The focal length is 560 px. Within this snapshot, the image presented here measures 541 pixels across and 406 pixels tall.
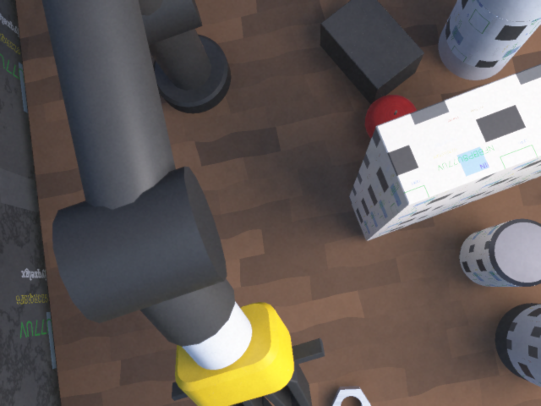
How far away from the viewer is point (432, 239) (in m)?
0.66

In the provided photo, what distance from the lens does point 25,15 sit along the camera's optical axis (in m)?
0.75

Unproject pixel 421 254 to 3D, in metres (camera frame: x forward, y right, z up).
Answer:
(0.663, 0.180, -0.061)

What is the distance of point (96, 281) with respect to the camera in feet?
0.98

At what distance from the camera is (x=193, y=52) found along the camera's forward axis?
1.971 feet

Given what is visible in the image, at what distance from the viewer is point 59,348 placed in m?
0.68

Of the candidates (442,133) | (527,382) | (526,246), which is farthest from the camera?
(527,382)

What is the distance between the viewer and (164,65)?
1.997ft

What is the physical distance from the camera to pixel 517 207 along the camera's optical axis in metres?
0.66

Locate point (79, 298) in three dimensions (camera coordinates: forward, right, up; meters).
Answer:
(0.301, -0.103, -0.052)

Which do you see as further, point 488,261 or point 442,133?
point 488,261

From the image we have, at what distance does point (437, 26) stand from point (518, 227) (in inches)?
11.67

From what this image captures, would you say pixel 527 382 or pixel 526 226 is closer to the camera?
pixel 526 226

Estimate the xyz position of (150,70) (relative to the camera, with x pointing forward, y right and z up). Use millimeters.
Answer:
(329, -71, 78)

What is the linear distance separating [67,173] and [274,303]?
312 millimetres

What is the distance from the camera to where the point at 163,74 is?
68.5 cm

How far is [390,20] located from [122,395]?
54.4cm

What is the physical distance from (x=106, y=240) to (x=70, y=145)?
464 millimetres

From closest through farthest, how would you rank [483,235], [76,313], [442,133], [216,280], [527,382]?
[216,280] < [442,133] < [483,235] < [527,382] < [76,313]

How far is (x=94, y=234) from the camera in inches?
11.76

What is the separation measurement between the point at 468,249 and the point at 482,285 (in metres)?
0.06

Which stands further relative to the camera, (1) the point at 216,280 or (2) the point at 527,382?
(2) the point at 527,382
